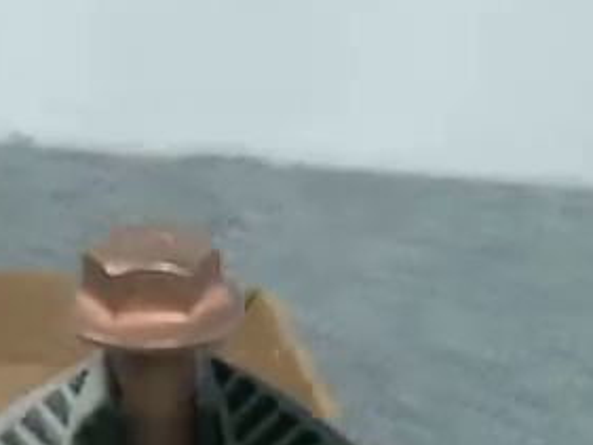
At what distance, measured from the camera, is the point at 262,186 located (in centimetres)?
49.6

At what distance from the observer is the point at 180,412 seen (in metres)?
0.106

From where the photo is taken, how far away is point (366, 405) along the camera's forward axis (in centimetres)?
38.7

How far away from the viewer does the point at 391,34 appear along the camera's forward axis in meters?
0.505

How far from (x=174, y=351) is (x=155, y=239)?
13 millimetres

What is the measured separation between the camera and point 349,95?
0.521m

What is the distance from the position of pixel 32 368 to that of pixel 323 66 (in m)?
0.242

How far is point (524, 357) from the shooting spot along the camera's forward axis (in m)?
0.460

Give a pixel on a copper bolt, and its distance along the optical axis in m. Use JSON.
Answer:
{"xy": [144, 296], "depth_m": 0.098}

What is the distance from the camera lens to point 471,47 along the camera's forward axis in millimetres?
538

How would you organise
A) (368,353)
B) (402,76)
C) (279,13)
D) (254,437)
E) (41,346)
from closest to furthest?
(254,437)
(41,346)
(368,353)
(279,13)
(402,76)

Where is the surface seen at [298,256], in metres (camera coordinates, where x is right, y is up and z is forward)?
(0.001, -0.016, 0.455)

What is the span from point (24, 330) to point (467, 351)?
0.217 m

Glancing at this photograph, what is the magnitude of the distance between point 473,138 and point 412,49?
9.1 cm

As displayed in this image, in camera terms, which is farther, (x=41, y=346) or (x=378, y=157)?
(x=378, y=157)

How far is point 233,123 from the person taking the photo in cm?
49.6

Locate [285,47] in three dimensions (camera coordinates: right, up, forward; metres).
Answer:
(-0.005, 0.088, 0.480)

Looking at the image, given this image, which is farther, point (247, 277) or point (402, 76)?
point (402, 76)
